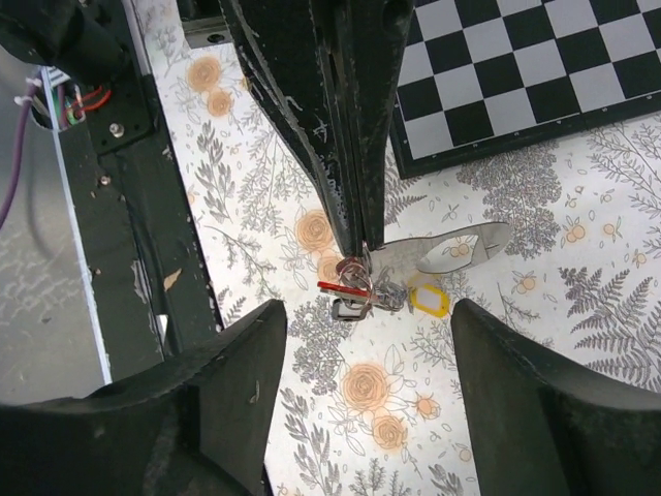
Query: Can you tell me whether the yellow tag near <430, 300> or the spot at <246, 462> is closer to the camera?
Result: I'd say the spot at <246, 462>.
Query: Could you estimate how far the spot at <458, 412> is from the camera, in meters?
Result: It's roughly 0.358 meters from the lens.
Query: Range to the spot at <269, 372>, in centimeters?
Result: I'd say 12.7 centimeters.
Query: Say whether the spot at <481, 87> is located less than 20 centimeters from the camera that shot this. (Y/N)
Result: N
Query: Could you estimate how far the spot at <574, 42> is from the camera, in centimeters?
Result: It's 36.4 centimeters away.
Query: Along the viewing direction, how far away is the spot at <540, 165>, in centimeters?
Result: I'd estimate 37.4 centimeters.
